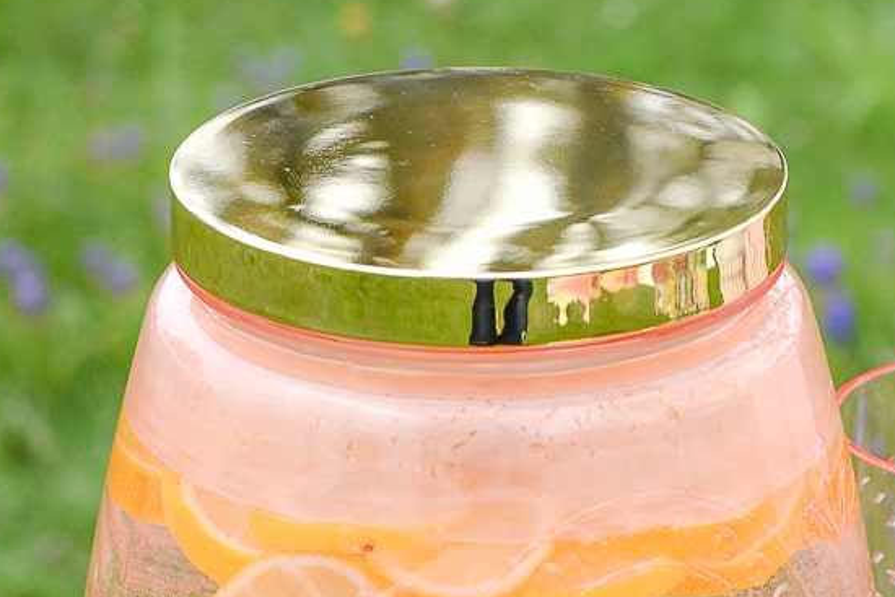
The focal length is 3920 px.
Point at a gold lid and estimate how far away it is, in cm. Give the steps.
Location: (479, 205)
Edges: (176, 205), (781, 205)
Size in pixels = 781 - 176 = 605 px
Physical size ~ 14.5 cm
Depth = focal length * physical size / size in pixels = 3920 * 14.5 / 605 = 94.0 cm
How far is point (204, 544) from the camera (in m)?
0.951
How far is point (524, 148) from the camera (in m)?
0.977
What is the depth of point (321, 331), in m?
0.917
